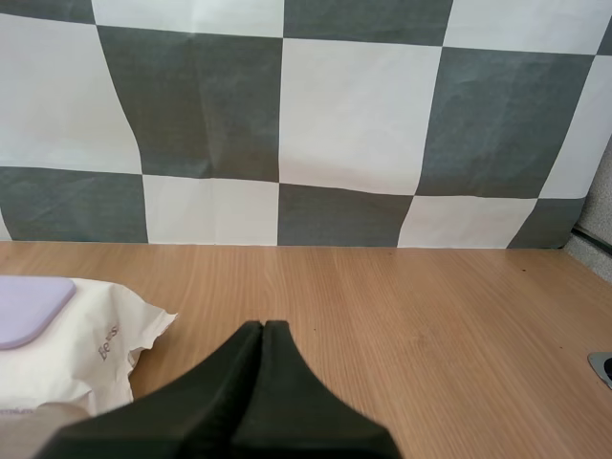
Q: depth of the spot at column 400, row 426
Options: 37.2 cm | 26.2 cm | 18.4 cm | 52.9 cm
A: 26.2 cm
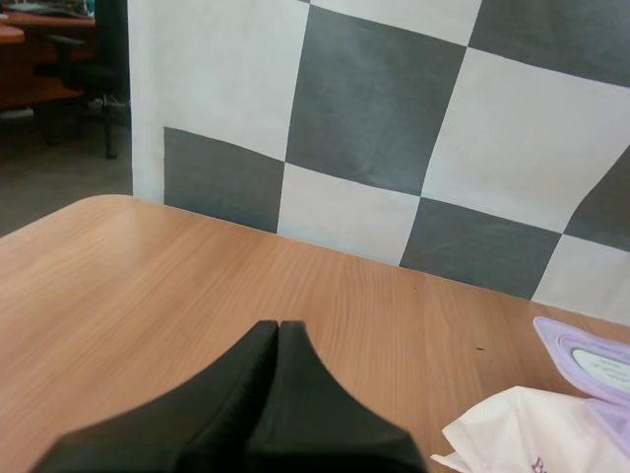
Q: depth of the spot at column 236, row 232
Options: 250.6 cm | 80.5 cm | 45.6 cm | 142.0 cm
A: 45.6 cm
